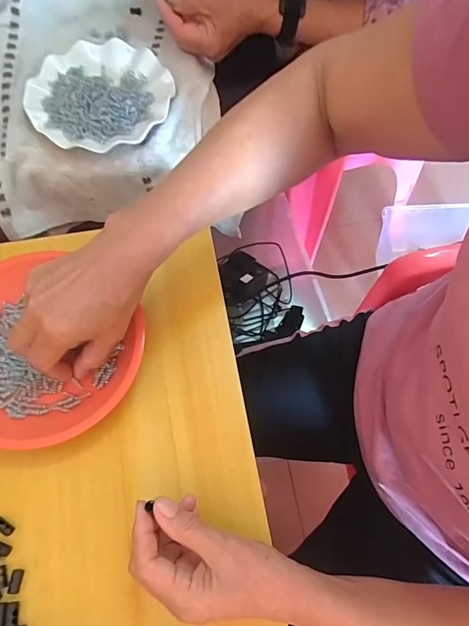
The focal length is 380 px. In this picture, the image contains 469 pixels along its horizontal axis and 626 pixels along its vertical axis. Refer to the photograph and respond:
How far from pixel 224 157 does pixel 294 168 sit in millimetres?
64

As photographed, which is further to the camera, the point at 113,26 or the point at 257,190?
the point at 113,26

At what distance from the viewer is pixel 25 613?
28.2 cm

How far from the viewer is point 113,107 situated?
0.557 meters

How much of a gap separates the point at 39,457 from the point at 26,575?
10.0cm

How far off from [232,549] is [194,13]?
0.655 meters

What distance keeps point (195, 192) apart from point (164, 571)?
28.6 centimetres

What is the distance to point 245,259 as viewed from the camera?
2.442ft

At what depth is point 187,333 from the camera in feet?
1.325

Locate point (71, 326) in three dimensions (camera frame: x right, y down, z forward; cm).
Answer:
(-12.6, 1.5, 31.1)

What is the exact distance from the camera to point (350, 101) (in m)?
0.316

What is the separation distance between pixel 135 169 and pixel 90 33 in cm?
25.2

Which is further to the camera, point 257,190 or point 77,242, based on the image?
point 77,242

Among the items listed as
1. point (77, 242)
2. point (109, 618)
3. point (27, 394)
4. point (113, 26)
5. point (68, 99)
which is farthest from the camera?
point (113, 26)

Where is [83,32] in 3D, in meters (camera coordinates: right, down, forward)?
(-0.219, -0.398, 0.679)

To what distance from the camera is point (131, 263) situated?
0.324 meters

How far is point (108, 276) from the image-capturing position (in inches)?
12.60

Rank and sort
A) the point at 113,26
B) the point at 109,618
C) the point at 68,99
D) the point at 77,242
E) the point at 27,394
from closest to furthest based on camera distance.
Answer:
the point at 109,618 < the point at 27,394 < the point at 77,242 < the point at 68,99 < the point at 113,26

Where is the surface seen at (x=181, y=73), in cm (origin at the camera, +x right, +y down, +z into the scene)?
(-6.7, -31.0, 60.0)

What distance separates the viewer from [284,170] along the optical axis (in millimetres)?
360

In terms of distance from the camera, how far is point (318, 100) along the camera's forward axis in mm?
329

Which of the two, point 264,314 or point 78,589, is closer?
point 78,589

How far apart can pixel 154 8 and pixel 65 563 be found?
0.733 m
